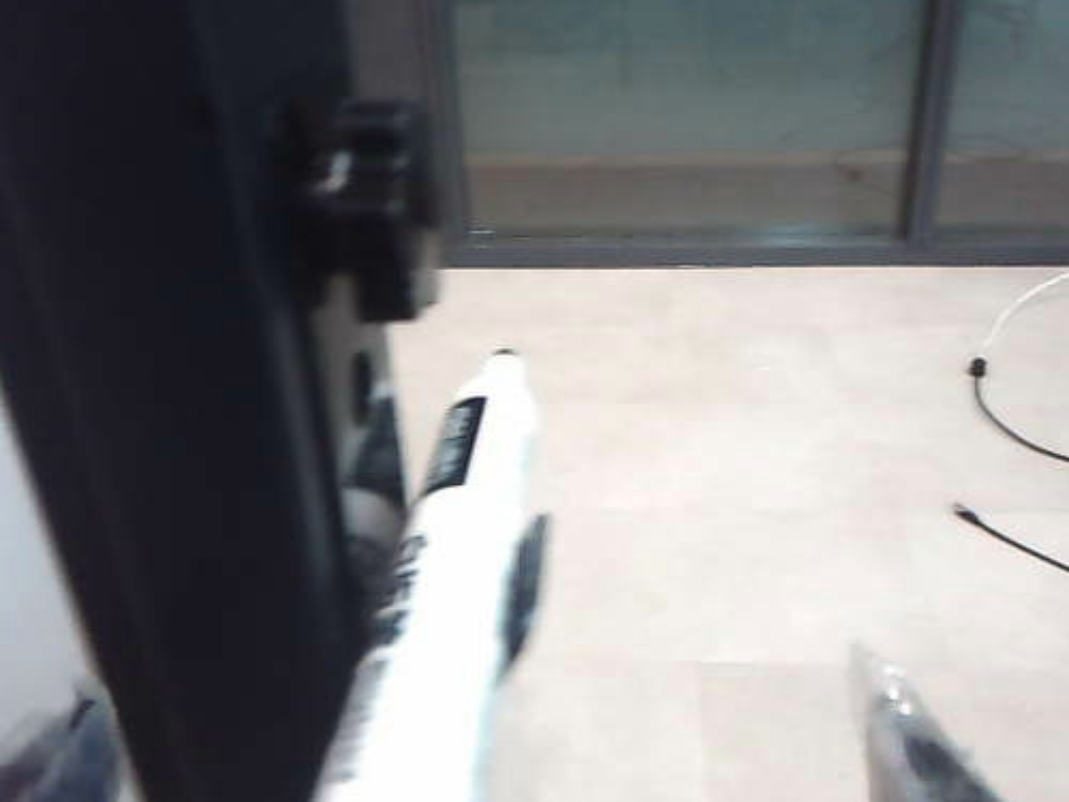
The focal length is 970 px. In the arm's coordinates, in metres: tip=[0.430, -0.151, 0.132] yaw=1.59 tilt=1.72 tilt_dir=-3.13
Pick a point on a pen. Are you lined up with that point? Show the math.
Pen: pixel (441, 614)
Where the gripper would land, going straight down: (487, 740)
Error right in the picture ≈ -0.007 m
Error up in the picture ≈ 0.016 m
Picture right, in the arm's axes = (cos(yaw), sin(yaw)) = (cos(1.59), sin(1.59)) = (-0.019, 1.000)
Picture up, in the arm's axes = (-sin(yaw), cos(yaw)) = (-1.000, -0.019)
Move = error right × picture right + error up × picture up = -0.007 × (-0.019, 1.000) + 0.016 × (-1.000, -0.019) = (-0.016, -0.007) m
New position = tip + move = (0.430, -0.151) + (-0.016, -0.007) = (0.414, -0.158) m
Length of the move = √((-0.016)² + (-0.007)²) = 0.017 m
Lined up (within 0.02 m)? 0.017 < 0.02, so yes
